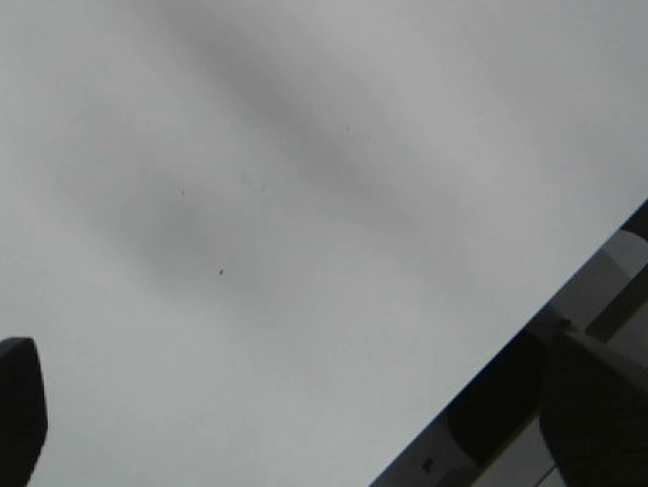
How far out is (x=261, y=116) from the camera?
29.4 centimetres

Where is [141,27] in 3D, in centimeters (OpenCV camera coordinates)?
(-8.6, -10.2, 28.6)

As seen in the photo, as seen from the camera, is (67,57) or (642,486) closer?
(642,486)

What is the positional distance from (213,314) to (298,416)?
0.212 ft

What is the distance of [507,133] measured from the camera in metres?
0.31

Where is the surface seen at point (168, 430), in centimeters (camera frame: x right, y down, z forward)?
(-7.5, 8.9, 30.0)

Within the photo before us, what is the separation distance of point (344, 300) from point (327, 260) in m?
0.02

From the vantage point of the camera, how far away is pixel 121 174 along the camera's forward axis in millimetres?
289

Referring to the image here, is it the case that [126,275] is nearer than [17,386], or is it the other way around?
[17,386]

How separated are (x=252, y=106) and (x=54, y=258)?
0.12 meters

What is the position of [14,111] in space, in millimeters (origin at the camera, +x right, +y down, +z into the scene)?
(-144, -61, 283)

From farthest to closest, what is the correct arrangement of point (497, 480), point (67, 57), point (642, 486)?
point (497, 480)
point (67, 57)
point (642, 486)

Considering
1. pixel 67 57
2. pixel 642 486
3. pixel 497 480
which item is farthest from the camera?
pixel 497 480

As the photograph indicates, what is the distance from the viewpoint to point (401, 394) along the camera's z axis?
12.25 inches

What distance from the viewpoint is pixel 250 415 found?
0.997 ft

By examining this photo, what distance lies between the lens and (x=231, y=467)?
0.998 ft

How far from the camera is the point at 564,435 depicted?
0.12 m

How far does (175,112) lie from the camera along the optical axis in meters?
0.29

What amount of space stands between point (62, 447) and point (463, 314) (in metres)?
0.20

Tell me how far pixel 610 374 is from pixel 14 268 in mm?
265

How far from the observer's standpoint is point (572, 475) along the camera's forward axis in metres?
0.12

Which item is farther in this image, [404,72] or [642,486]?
[404,72]

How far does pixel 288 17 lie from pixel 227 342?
0.521ft
